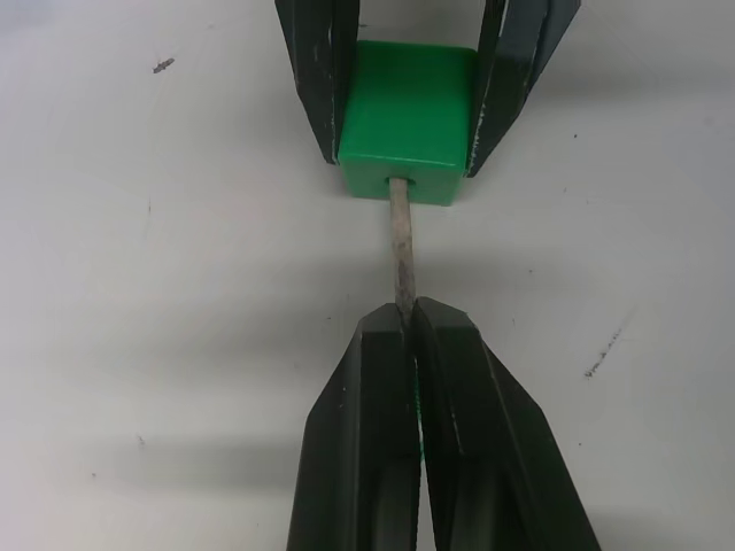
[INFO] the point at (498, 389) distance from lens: 6.7 centimetres
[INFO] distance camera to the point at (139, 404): 12.5 centimetres
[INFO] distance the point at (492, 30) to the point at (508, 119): 1.7 centimetres
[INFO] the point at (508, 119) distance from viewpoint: 9.1 centimetres
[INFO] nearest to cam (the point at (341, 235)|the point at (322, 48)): the point at (322, 48)
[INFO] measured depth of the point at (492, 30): 8.6 centimetres
